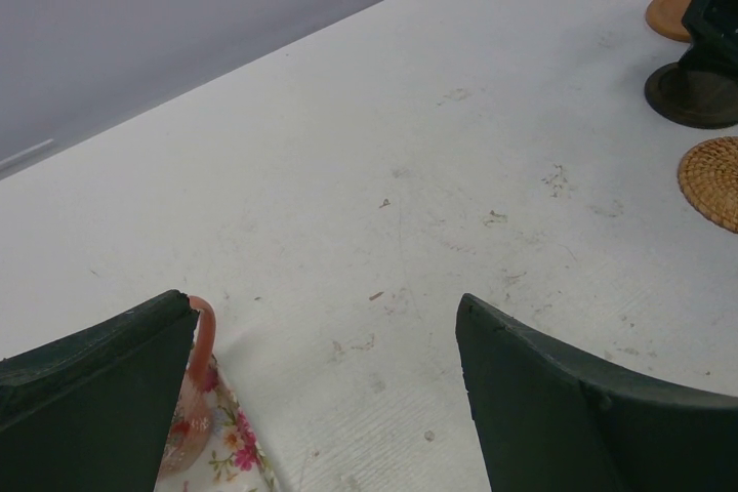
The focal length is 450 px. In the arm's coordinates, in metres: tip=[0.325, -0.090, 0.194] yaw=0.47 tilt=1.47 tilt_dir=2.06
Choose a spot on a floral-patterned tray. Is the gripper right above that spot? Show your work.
Floral-patterned tray: pixel (231, 468)
Where the gripper would land: (363, 426)
Offset right in the picture ≈ -0.090 m
Offset up in the picture ≈ -0.026 m
Picture right, in the arm's axes = (cos(yaw), sin(yaw)) = (cos(0.47), sin(0.47)) = (0.892, 0.453)
Picture up, in the arm's axes = (-sin(yaw), cos(yaw)) = (-0.453, 0.892)
Move = offset right × picture right + offset up × picture up = -0.090 × (0.892, 0.453) + (-0.026) × (-0.453, 0.892) = (-0.069, -0.064) m
Goal = tip + move = (0.325, -0.090) + (-0.069, -0.064) = (0.256, -0.154) m
Length of the move = √((-0.069)² + (-0.064)²) = 0.094 m
Lined up (within 0.02 m)? 0.094 ≥ 0.02, so no
